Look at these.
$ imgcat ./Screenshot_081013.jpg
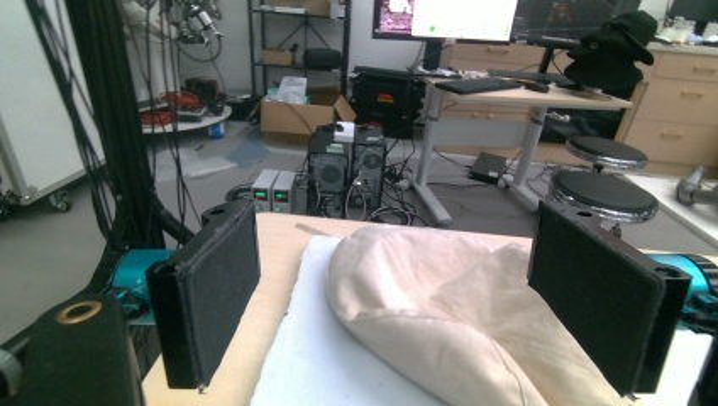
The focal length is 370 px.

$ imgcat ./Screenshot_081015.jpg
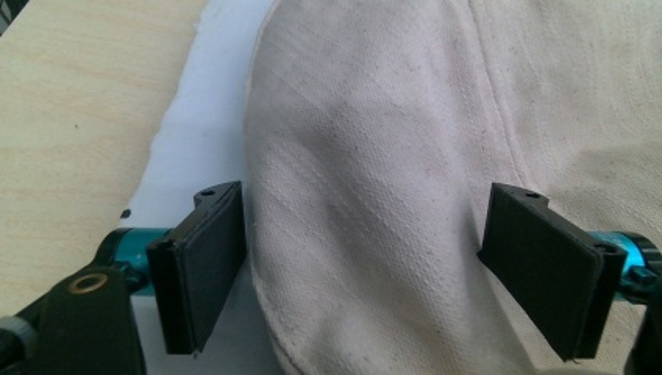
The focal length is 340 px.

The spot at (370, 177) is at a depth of 0.08 m.
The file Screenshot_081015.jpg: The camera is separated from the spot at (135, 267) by 0.07 m.
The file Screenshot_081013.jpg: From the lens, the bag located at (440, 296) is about 0.34 m away.
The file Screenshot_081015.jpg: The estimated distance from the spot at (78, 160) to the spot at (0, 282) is 0.05 m.
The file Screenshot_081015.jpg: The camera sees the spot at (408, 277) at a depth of 0.08 m.
